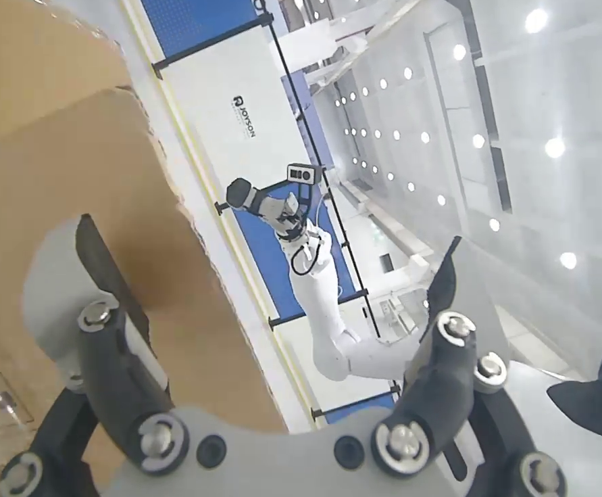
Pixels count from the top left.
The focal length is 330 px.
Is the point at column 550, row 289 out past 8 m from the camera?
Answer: Nope
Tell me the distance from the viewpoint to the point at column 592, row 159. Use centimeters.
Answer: 385.8 cm
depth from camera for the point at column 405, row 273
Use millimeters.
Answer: 6393 mm
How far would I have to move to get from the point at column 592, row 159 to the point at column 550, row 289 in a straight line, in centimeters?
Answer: 212.9 cm
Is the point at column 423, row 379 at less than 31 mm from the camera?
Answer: Nope
